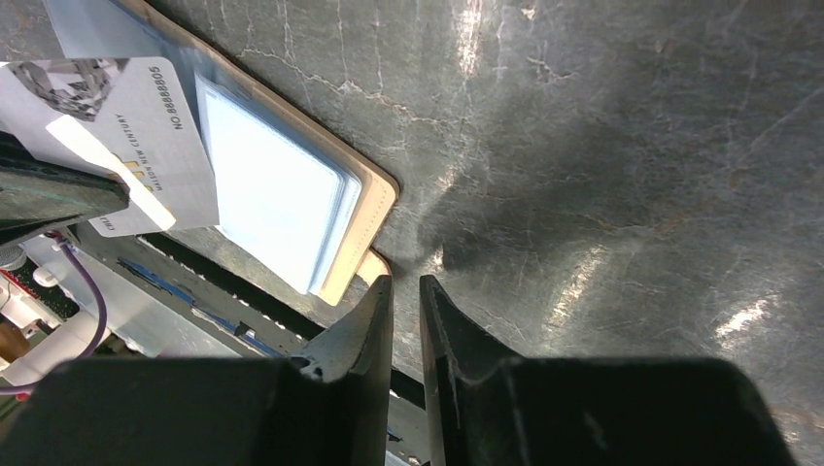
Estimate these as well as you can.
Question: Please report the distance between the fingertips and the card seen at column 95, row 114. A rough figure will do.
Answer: roughly 12 cm

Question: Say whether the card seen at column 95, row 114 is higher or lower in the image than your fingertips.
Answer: higher

